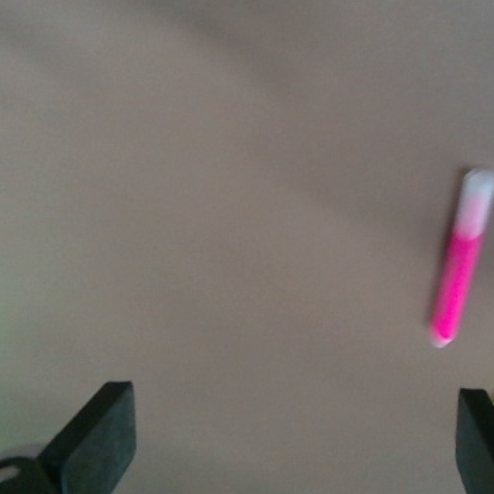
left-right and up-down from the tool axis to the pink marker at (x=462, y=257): right 0.085 m, up 0.025 m
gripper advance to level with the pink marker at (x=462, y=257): 0.147 m
